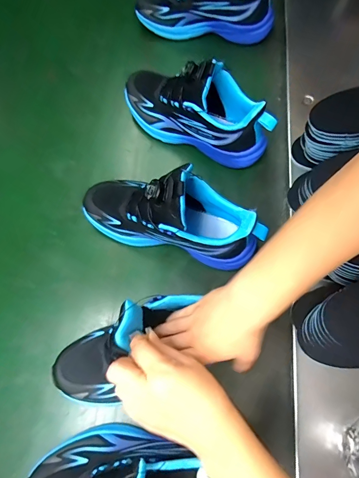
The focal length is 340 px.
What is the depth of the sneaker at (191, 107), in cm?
51.3
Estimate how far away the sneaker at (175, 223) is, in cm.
44.8
